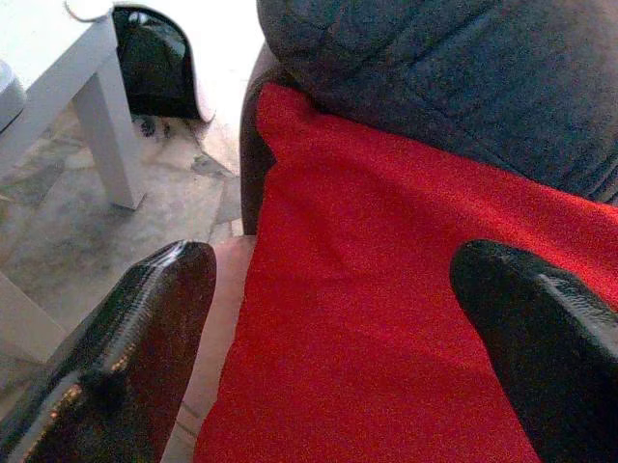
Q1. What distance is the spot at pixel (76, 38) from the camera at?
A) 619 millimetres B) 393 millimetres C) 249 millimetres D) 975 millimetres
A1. B) 393 millimetres

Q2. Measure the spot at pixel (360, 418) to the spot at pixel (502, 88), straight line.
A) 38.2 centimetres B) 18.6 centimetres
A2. B) 18.6 centimetres

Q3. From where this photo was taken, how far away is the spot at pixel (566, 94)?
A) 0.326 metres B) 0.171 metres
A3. B) 0.171 metres

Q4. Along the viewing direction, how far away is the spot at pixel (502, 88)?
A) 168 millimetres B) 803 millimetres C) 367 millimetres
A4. A) 168 millimetres

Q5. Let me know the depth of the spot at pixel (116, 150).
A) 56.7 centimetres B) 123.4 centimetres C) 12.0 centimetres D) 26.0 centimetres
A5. A) 56.7 centimetres

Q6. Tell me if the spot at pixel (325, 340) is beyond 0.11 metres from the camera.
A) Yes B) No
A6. A) Yes

